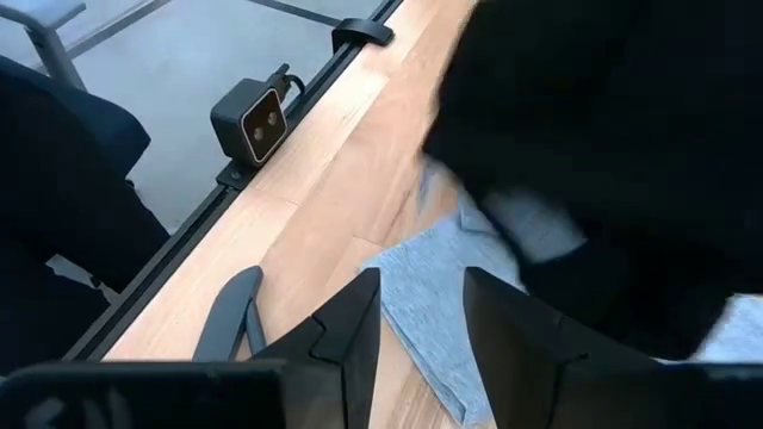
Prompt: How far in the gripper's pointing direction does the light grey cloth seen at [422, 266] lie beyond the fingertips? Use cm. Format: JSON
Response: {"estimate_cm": 13.6}

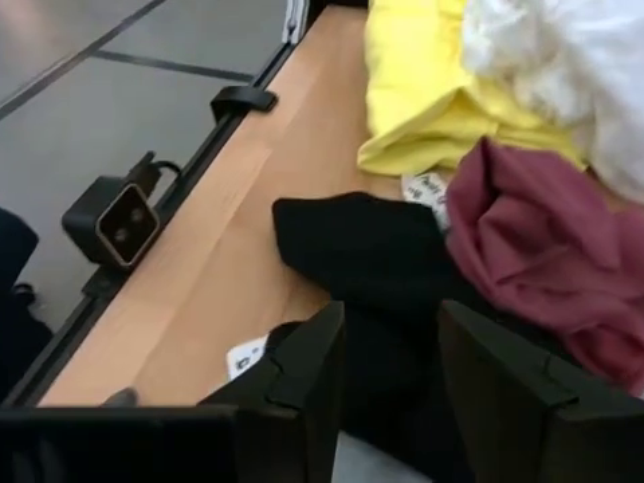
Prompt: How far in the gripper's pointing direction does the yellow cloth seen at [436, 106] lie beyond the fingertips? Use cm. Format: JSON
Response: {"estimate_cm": 24.7}

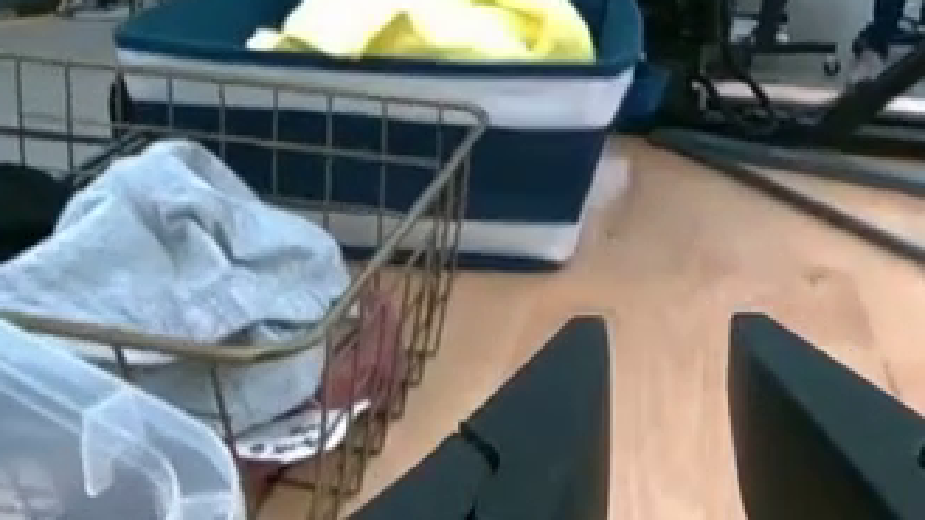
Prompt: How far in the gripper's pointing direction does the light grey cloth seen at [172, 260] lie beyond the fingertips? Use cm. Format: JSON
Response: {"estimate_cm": 22.5}

